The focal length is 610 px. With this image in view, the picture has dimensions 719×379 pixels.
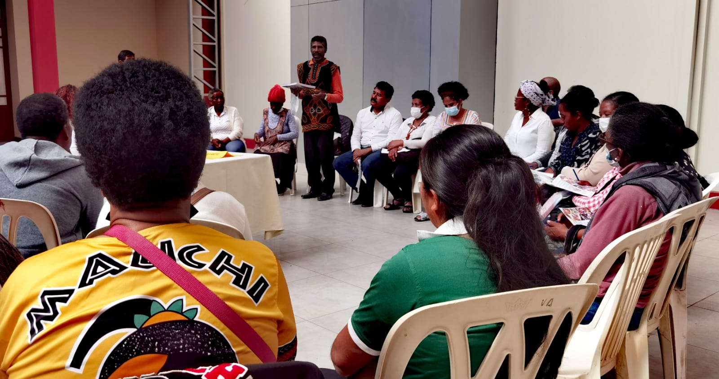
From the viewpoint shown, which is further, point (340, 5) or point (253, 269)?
point (340, 5)

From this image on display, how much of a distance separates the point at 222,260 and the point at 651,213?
4.84 feet

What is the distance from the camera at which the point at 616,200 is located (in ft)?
6.29

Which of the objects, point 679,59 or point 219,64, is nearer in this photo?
point 679,59

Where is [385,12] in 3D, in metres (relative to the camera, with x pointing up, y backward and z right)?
(2.15, -7.46, 0.32)

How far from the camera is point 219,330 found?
886 mm

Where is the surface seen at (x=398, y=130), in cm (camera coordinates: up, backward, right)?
(57, -594, 38)

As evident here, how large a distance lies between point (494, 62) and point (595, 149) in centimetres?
377

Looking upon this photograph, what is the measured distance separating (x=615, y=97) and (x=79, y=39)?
1017cm

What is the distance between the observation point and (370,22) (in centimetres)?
766

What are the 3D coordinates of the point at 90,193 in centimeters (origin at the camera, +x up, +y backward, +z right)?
(-2, -239, -105)

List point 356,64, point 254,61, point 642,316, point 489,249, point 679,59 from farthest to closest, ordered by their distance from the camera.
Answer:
point 254,61 > point 356,64 > point 679,59 > point 642,316 > point 489,249

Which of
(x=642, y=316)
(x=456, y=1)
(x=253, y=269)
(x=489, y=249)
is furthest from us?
(x=456, y=1)

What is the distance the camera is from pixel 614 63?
231 inches

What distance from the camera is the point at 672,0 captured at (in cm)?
543

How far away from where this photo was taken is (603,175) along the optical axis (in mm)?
3080

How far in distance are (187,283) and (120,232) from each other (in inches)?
5.1

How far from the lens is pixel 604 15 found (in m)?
5.91

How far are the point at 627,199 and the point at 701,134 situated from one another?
4.27 m

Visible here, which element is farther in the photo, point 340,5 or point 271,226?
point 340,5

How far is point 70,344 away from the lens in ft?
2.69

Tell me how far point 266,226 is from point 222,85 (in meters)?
7.27

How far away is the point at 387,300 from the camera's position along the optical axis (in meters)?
1.12
